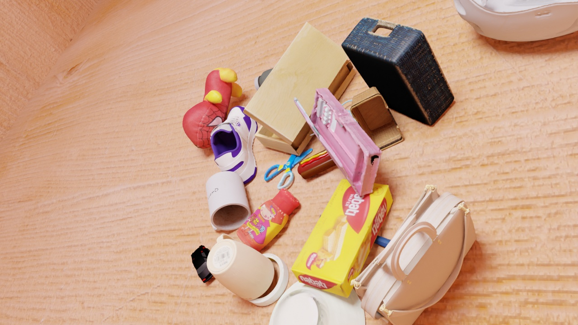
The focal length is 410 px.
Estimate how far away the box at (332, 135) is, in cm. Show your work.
Edges: (294, 98), (365, 195)
Real size ≈ 21.6 cm
Size in the image = √((365 − 294)² + (195 − 98)²) = 120 px
Depth = focal length × real size / size in the image = 410 × 21.6 / 120 = 73.8 cm
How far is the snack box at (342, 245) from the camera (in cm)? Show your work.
Edges: (376, 183), (323, 290)
Real size ≈ 19.6 cm
Size in the image = √((376 − 323)² + (290 − 183)²) = 119 px
Depth = focal length × real size / size in the image = 410 × 19.6 / 119 = 67.5 cm
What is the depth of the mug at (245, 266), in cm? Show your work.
Edges: (210, 251), (269, 286)
Real size ≈ 12.4 cm
Size in the image = √((269 − 210)² + (286 − 251)²) = 69 px
Depth = focal length × real size / size in the image = 410 × 12.4 / 69 = 73.7 cm
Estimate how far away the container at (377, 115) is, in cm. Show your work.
Edges: (360, 93), (389, 147)
Real size ≈ 11.6 cm
Size in the image = √((389 − 360)² + (147 − 93)²) = 61 px
Depth = focal length × real size / size in the image = 410 × 11.6 / 61 = 78.0 cm
